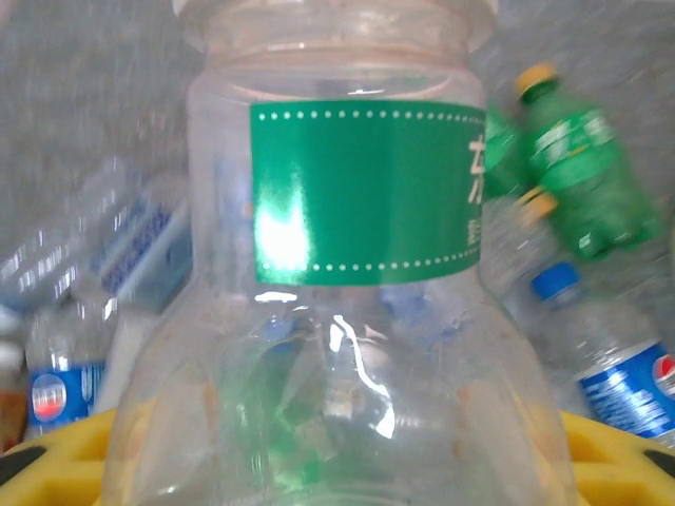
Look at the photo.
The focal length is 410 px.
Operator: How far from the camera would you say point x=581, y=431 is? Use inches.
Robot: around 2.7 in
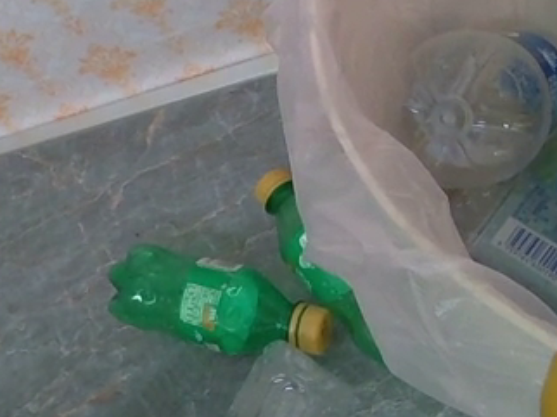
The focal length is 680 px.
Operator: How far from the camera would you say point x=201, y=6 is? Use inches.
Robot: around 22.5 in
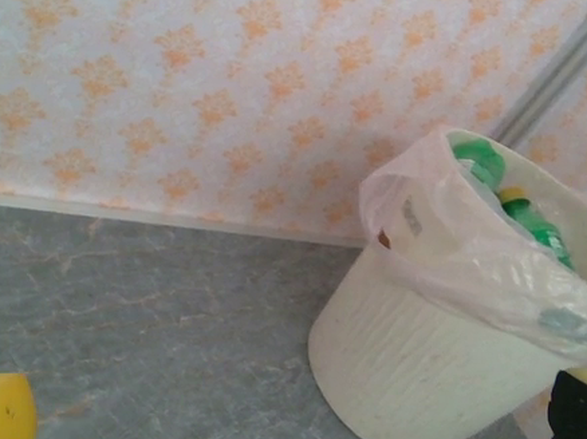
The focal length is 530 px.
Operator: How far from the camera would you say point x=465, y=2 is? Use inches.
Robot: around 26.6 in
